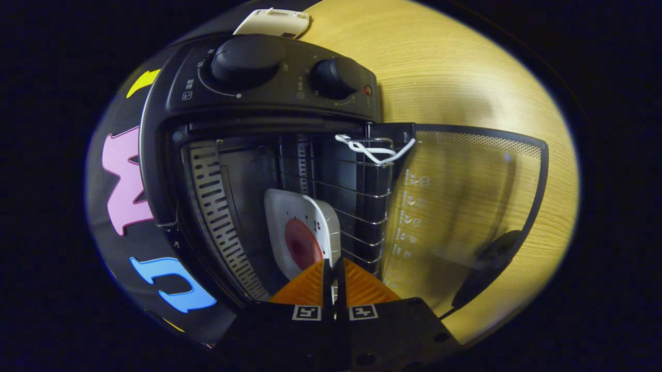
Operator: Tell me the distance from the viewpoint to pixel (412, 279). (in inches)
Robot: Pixel (412, 279) sits about 6.8 inches away.
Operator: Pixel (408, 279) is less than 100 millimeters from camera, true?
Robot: no
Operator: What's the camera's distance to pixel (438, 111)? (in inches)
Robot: Approximately 4.9 inches.
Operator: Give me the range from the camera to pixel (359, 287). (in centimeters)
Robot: That's 9.3 centimeters.
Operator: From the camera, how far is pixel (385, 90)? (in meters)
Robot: I'd estimate 0.151 meters.
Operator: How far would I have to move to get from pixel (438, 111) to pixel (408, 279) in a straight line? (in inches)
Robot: Around 9.3 inches, point to point.
